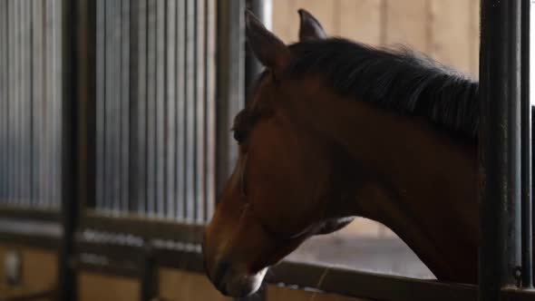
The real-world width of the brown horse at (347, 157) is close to 2.2 ft.
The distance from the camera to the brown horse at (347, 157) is 9.8 ft.
